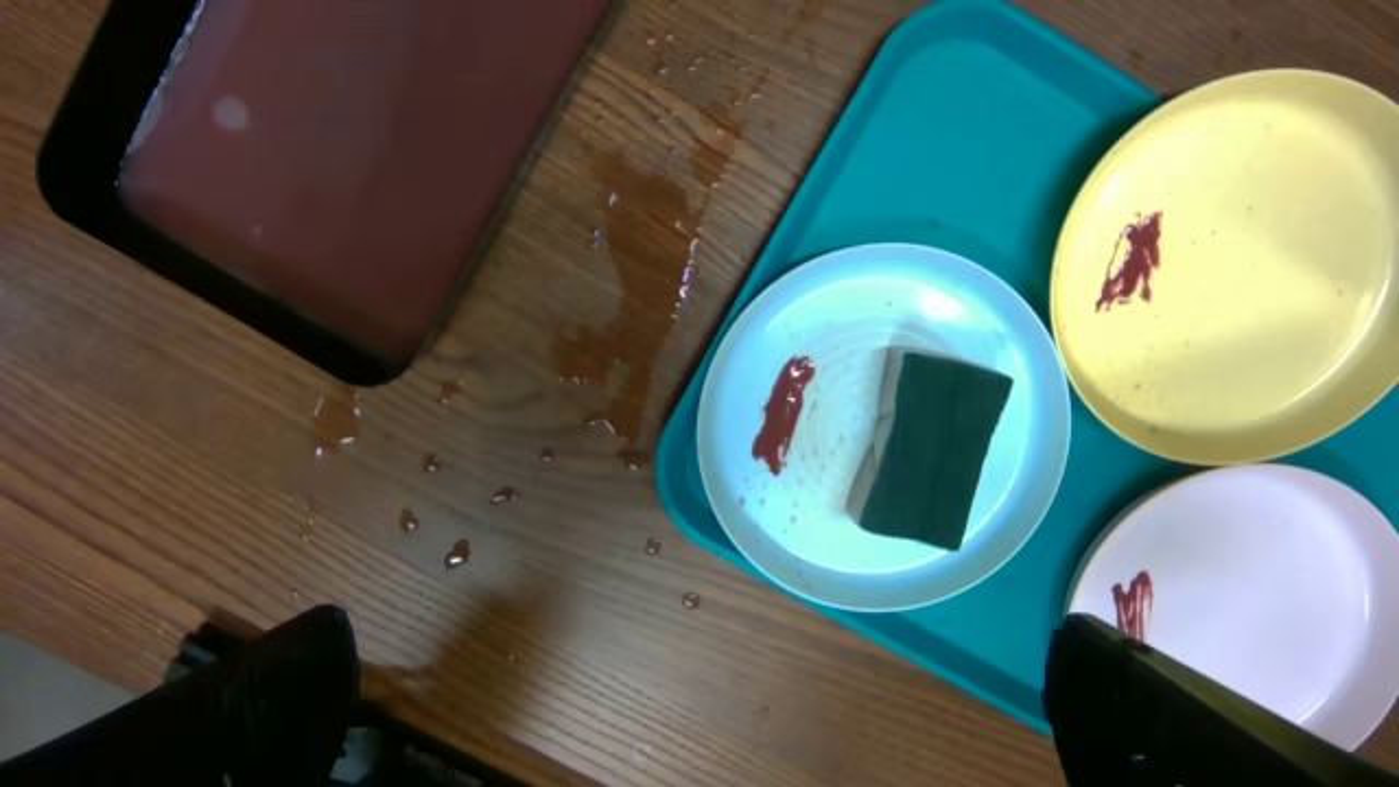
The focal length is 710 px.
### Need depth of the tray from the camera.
35.1 cm.

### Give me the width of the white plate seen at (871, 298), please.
18.6 cm.

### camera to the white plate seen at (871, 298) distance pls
35.9 cm.

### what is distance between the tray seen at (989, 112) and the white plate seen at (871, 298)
10.8 cm.

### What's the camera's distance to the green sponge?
33.9 cm.

